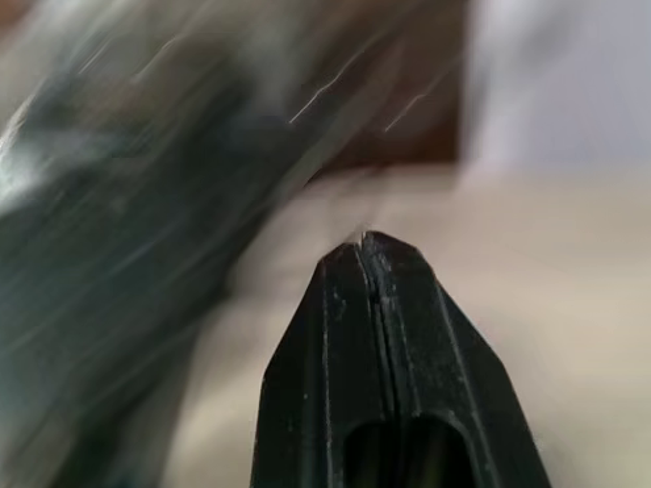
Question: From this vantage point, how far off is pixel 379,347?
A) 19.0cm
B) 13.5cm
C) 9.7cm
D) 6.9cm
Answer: D

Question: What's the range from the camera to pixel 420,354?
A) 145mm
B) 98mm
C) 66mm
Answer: C

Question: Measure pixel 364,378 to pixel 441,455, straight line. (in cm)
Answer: 1.2cm

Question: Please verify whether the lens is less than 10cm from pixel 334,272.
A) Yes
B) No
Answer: A

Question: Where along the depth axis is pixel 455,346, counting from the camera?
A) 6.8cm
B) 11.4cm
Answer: A

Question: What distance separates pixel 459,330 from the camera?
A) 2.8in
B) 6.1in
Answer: A

